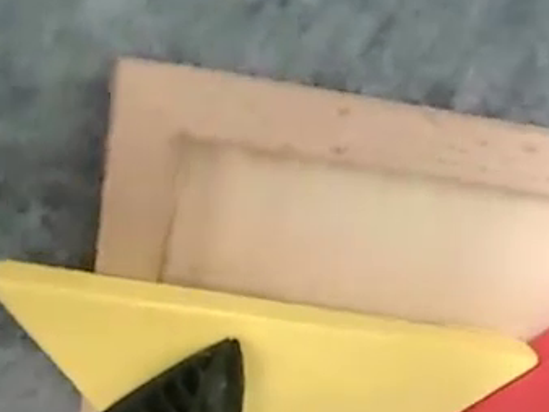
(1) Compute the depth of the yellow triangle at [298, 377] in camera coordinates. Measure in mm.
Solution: 126 mm
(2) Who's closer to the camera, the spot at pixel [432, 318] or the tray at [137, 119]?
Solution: the tray at [137, 119]
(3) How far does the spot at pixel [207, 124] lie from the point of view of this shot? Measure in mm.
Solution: 114 mm
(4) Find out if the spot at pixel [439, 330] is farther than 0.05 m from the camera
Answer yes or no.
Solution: yes
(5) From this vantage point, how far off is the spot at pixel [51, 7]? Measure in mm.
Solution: 113 mm
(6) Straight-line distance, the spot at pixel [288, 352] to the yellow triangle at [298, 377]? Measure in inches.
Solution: 0.2 in
